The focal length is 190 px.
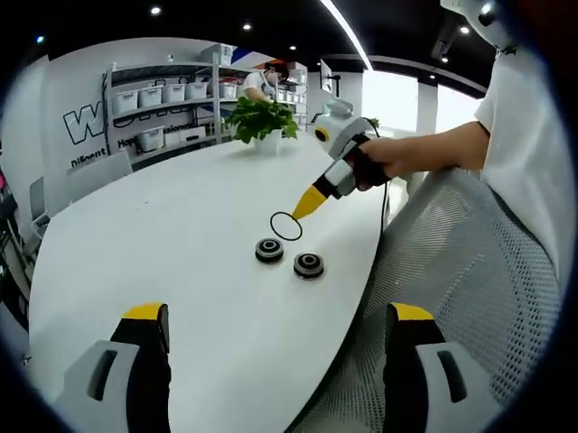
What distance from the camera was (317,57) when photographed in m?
3.899

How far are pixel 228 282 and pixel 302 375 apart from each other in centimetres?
15.8

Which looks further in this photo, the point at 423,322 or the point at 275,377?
the point at 275,377

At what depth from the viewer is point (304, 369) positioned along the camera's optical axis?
149 millimetres

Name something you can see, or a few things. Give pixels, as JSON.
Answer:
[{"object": "rubber ring", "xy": [285, 228]}]

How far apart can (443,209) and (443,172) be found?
0.080m

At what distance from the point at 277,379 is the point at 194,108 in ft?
10.435

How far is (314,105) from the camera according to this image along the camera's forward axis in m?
5.001

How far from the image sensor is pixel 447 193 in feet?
0.683

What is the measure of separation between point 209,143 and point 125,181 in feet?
7.340

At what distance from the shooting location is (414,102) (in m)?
3.720

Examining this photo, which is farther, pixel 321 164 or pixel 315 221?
pixel 321 164

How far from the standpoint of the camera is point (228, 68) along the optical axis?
2.072 meters

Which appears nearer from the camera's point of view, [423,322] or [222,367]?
[423,322]

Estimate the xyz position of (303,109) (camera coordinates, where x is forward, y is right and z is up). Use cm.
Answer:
(424.5, 46.8, 279.6)

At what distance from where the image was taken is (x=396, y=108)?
4.091 m

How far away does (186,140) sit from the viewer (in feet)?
7.120

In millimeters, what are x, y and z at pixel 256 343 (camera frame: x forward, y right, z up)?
(174, -32, -134)
